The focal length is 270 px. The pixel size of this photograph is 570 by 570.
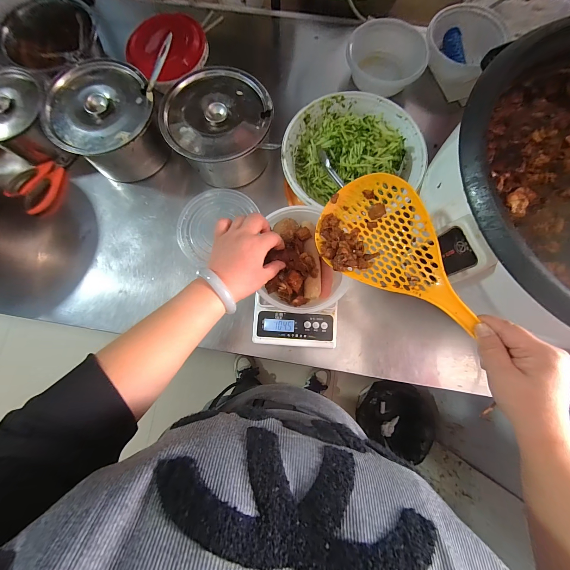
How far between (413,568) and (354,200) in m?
0.34

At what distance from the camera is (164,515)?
14.5cm

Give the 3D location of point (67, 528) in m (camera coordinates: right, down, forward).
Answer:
(-0.108, 0.121, 0.132)

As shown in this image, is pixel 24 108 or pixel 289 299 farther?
pixel 24 108

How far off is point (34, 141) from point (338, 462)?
749mm

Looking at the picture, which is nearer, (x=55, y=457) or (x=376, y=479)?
(x=376, y=479)

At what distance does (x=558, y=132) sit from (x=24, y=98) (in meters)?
0.90

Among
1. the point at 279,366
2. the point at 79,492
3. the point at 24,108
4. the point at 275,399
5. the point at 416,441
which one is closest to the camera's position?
the point at 79,492

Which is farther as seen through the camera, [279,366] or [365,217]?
[279,366]

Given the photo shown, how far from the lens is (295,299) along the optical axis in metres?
0.40

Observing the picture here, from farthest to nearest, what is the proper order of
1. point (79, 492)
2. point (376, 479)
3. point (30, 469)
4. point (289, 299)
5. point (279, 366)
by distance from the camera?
point (279, 366) → point (289, 299) → point (30, 469) → point (376, 479) → point (79, 492)

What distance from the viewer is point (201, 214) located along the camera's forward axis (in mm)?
545

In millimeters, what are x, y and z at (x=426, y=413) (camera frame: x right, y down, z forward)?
(549, 500, 1037)

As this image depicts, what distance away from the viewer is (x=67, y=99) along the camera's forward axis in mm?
478

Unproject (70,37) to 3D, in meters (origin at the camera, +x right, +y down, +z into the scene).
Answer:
(-0.472, -0.546, 0.587)

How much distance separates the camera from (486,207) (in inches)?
11.15

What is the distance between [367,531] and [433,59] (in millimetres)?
850

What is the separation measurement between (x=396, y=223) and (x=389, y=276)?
69 millimetres

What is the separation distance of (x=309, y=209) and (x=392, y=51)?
49.1cm

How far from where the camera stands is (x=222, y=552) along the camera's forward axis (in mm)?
133

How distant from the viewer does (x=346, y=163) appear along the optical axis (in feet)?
1.52

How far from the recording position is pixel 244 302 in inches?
19.71

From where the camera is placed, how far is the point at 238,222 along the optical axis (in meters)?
0.36
